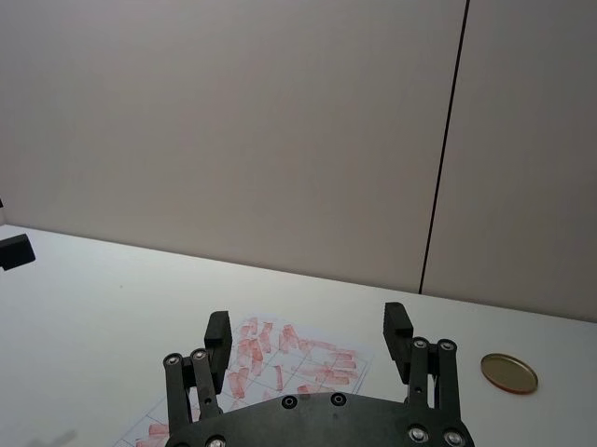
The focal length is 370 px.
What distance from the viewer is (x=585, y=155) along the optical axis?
0.492m

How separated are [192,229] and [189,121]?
0.694 feet

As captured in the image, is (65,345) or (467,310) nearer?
(65,345)

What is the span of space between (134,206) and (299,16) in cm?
48.2

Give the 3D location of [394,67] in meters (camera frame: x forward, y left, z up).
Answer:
(0.517, -0.139, 0.221)

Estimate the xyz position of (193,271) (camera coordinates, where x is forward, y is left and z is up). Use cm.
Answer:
(68.2, 18.9, -8.9)

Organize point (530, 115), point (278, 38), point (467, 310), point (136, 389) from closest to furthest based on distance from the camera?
point (136, 389) → point (530, 115) → point (278, 38) → point (467, 310)

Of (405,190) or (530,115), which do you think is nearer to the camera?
(530,115)

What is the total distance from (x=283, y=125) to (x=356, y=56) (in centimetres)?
15.2

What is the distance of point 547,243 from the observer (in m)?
0.550

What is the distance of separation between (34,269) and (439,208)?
0.737m

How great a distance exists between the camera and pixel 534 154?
50.8 cm

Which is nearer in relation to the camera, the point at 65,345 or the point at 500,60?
the point at 500,60

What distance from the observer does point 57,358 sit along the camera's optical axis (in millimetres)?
495

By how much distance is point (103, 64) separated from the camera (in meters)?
0.646

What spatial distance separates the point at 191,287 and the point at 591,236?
2.052 ft

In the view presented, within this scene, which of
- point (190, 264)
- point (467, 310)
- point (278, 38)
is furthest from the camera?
point (190, 264)

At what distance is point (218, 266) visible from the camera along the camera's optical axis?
2.300 feet

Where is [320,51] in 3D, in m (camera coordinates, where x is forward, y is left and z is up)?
(0.536, -0.036, 0.253)

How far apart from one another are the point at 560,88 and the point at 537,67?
40 millimetres

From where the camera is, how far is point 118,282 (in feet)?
2.127

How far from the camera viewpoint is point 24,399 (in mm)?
442

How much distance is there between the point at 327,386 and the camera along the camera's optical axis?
45.2 centimetres
